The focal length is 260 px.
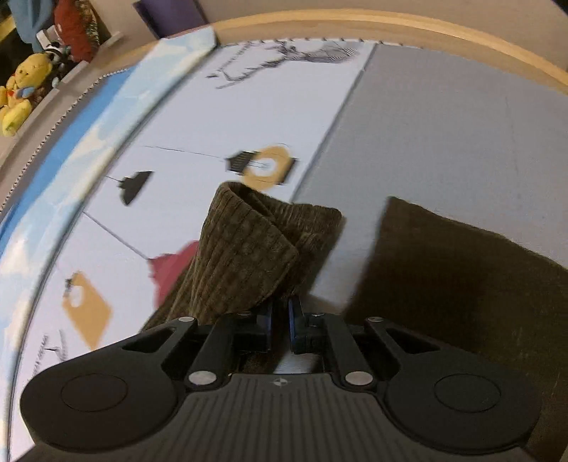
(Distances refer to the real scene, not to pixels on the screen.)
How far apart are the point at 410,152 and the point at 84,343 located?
0.383 m

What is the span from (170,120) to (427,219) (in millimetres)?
366

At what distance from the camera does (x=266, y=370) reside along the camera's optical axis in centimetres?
14.0

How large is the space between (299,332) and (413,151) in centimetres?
19.6

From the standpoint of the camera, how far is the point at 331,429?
4.1cm

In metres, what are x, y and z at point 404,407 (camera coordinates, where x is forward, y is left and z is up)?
(0.044, -0.026, -0.036)

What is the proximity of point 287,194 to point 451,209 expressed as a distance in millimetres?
136

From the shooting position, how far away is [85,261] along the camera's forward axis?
10.63 inches

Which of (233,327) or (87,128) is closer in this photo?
(233,327)

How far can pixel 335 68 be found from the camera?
0.969 ft

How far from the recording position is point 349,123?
24.2 cm

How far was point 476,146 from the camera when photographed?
7.40 inches

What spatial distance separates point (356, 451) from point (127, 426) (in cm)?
4.4

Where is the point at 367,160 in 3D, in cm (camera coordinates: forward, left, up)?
(21.6, -7.6, 6.8)

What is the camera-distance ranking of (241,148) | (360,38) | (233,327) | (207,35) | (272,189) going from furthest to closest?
(207,35)
(360,38)
(241,148)
(272,189)
(233,327)

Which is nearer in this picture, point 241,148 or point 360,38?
point 241,148

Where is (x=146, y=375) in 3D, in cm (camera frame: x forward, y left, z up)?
(5.4, 3.3, -3.4)

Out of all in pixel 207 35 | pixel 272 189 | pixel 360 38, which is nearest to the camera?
pixel 272 189

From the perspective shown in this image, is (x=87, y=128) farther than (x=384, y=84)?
Yes

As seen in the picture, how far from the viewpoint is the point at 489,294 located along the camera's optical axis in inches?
5.24

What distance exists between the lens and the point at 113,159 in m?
0.355

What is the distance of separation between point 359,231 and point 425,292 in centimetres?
6.6

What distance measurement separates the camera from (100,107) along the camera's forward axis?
535mm
